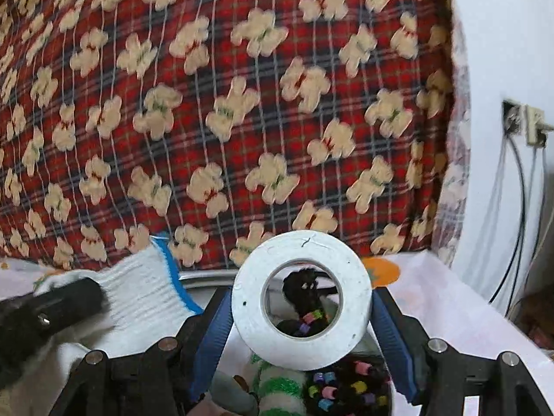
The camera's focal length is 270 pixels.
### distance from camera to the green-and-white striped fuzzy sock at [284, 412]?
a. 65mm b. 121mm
b.

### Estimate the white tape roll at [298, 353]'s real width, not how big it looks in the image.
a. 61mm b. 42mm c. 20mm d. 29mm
a.

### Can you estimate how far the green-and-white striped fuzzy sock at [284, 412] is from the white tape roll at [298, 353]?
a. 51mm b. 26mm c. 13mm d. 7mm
a.

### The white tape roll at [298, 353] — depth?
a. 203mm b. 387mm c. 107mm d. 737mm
c.

